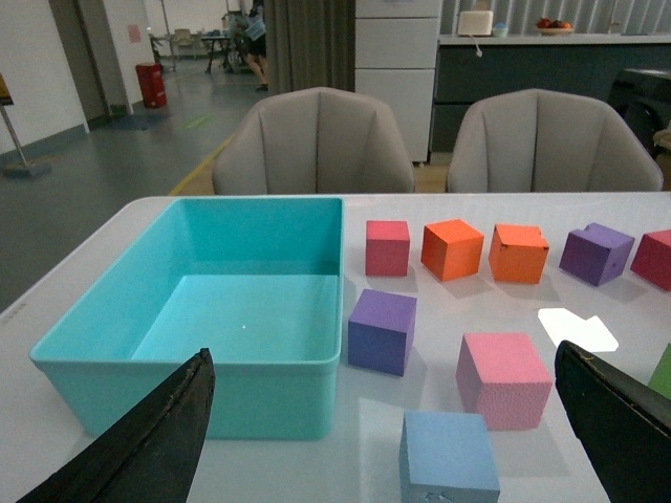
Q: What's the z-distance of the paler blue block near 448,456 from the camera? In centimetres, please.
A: 28.4
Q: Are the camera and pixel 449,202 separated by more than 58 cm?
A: Yes
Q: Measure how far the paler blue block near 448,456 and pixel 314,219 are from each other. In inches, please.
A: 14.8
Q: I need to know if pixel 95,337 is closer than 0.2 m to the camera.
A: No
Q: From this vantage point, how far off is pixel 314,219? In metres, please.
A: 0.591
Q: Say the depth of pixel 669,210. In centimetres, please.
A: 79.6
